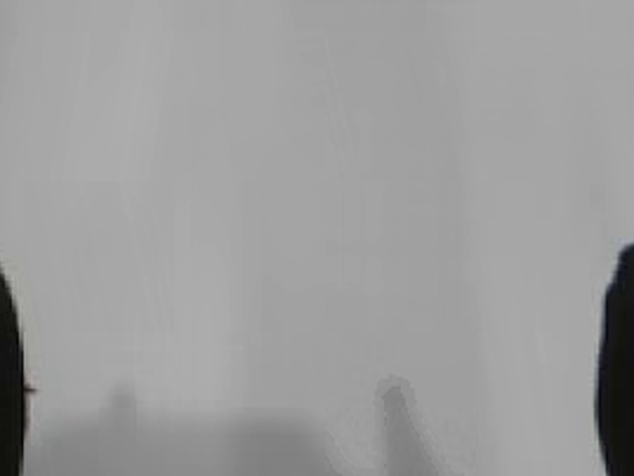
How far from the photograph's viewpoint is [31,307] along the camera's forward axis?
0.299m

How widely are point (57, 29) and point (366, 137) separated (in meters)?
0.098

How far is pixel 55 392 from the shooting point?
28.9cm

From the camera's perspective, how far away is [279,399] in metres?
0.289

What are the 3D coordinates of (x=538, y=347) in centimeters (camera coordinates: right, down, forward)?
(5.6, 2.7, 29.8)

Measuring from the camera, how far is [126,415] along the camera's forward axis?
0.287 m

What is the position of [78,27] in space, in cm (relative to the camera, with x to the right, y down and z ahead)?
(-7.1, -6.3, 34.1)

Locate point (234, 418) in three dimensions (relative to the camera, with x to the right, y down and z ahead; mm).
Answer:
(-20, 43, 287)

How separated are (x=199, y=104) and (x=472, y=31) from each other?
0.281ft

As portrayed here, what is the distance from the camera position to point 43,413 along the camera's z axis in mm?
286

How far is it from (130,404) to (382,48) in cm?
12.7

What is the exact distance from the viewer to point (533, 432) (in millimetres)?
288

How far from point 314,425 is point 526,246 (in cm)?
7.5

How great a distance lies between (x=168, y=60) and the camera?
1.104 ft

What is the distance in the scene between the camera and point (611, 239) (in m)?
0.312

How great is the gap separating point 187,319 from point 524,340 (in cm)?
8.6

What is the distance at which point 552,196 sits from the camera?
1.045 ft

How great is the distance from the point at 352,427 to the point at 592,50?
0.137m
